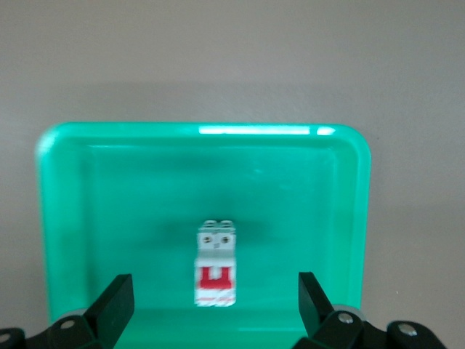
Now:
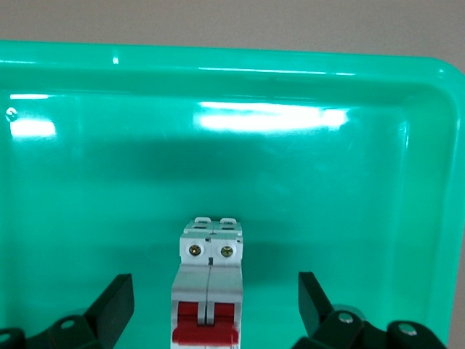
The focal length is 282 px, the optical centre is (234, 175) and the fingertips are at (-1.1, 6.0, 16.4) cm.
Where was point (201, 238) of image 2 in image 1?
[210, 233]
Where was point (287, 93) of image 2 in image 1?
[261, 144]
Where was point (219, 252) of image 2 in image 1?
[221, 240]
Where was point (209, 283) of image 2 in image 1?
[216, 256]
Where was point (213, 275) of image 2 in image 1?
[218, 252]
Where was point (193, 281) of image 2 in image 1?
[206, 256]
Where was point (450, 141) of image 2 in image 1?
[356, 170]
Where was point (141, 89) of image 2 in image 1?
[172, 144]
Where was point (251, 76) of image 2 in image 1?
[238, 137]
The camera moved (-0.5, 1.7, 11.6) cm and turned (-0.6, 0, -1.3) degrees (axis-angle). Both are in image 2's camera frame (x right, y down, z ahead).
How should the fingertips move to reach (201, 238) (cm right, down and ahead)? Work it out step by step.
Same point in image 1: (210, 233)
Lens distortion: small, but the shift is too small to rely on once the turn is undone
Depth by eye ≈ 15.9 cm
Right of the camera = (x − centre x) × depth ÷ focal length = (201 − 234) × 15.9 ÷ 282 = -1.9 cm
Down from the camera = (y − centre y) × depth ÷ focal length = (238 − 175) × 15.9 ÷ 282 = 3.6 cm
Offset = (right, down, depth) − fingertips = (-1.9, 3.6, 15.9) − (-1.1, 6.0, 16.4) = (-0.8, -2.4, -0.5) cm
Between the fingers? no
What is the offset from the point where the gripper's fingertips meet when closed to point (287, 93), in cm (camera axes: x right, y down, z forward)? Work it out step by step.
Same point in image 1: (261, 144)
Lens distortion: small
Without the rotation = (261, 144) rotated by (0.6, 0, 1.3) degrees = (262, 142)
Disparity in y = 142 − 93 = 49 px
Pixels from centre = 142 − 175 = -33 px
Depth = (focal length × move down − pixels from centre × move ahead) ÷ disparity = (282 × 1.7 − (-33) × 11.6) ÷ 49 = (479.4 − (-382.8)) ÷ 49 = 862.2 ÷ 49 = 17.6 cm
Right of the camera = (x − centre x) × depth ÷ focal length = (287 − 234) × 17.6 ÷ 282 = 3.3 cm
Down from the camera = (y − centre y) × depth ÷ focal length = (93 − 175) × 17.6 ÷ 282 = -5.1 cm
Offset = (right, down, depth) − fingertips = (3.3, -5.1, 17.6) − (-1.1, 6.0, 16.4) = (4.4, -11.1, 1.2) cm
Between the fingers? no
